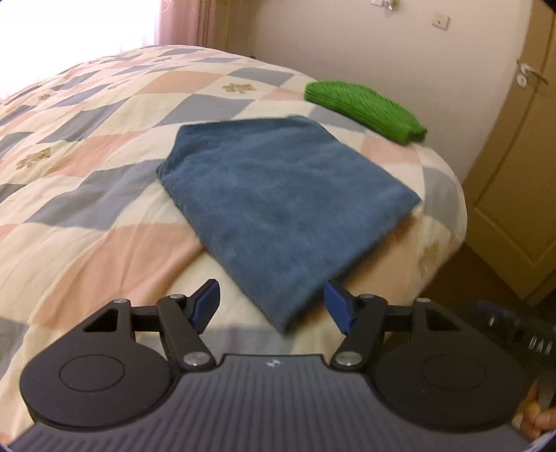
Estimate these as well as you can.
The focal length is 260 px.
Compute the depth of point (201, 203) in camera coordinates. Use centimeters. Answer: 24.7 centimeters
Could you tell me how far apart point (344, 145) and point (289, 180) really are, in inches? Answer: 4.8 inches
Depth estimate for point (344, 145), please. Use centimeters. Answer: 34.0 centimeters
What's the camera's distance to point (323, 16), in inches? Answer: 49.3 inches
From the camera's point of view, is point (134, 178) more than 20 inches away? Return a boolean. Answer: false
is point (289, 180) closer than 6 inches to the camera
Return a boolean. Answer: false
